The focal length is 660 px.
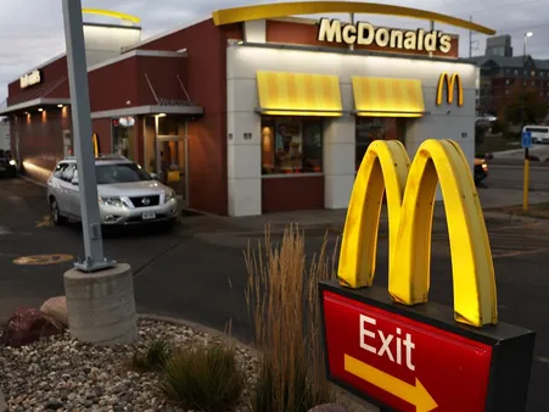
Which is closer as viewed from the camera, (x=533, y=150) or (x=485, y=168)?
(x=485, y=168)

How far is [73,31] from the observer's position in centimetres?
641

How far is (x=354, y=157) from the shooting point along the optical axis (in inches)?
785

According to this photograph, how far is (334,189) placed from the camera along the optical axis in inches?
766

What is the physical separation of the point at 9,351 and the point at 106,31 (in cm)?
2281

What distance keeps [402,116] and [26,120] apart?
24344 millimetres

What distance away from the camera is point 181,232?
50.3 ft

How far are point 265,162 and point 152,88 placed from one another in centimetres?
404

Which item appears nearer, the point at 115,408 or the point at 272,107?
the point at 115,408

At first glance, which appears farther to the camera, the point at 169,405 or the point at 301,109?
the point at 301,109

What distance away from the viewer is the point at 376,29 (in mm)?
19716

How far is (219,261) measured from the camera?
11688 mm

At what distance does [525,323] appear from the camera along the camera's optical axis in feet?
24.9

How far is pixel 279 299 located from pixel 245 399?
2.92ft

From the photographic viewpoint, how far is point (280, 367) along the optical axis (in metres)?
4.34

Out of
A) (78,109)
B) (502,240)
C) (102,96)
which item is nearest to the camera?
(78,109)

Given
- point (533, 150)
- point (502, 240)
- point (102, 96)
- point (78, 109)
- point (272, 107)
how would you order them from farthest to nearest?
1. point (533, 150)
2. point (102, 96)
3. point (272, 107)
4. point (502, 240)
5. point (78, 109)

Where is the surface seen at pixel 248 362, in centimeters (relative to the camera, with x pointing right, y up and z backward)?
(-22, -138, -579)

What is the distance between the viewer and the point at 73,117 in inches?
256

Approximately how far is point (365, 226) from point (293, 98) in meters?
14.5

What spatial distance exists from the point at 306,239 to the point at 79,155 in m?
8.42

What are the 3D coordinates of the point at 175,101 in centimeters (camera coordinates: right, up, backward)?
(-285, 301, -1900)

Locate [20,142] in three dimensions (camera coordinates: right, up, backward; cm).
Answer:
(-1503, 378, -3886)
